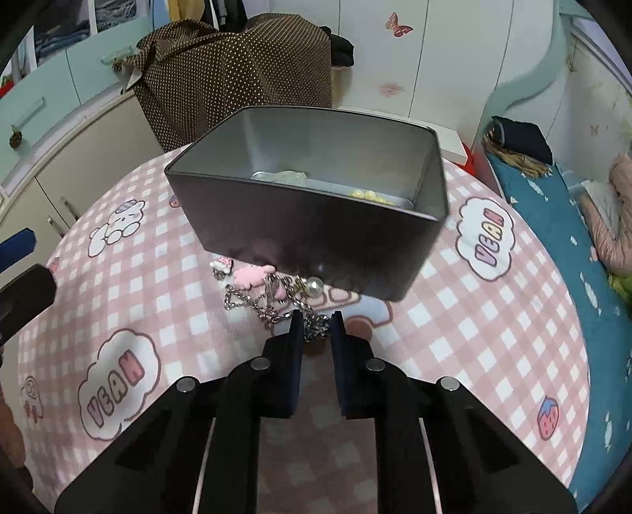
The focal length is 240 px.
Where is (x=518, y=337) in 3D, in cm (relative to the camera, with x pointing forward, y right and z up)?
(11.4, 13.5, -5.3)

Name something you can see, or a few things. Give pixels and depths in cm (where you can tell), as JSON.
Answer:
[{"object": "tin", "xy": [316, 158], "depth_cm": 18.1}, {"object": "chain", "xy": [270, 314]}, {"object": "tablecloth", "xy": [454, 336], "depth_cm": 12.0}]

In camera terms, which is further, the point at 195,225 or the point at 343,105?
the point at 343,105

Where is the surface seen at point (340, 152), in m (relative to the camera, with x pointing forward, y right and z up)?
(0.170, 0.018, 0.078)

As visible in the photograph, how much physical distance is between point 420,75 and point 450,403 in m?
1.276

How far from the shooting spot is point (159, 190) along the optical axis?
0.209m

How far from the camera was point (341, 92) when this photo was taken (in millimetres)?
1050

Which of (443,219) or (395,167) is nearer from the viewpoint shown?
(443,219)

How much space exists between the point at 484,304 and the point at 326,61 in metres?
0.889

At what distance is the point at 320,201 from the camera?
9.4 cm

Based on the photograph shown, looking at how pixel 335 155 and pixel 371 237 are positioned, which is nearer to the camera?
pixel 371 237

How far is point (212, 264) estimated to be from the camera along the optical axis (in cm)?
14.8

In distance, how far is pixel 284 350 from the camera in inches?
3.42

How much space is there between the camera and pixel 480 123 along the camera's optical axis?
0.883 m

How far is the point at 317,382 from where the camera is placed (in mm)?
111

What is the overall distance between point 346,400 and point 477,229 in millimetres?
174

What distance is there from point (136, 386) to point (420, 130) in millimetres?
241

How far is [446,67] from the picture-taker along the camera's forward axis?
2.459 ft
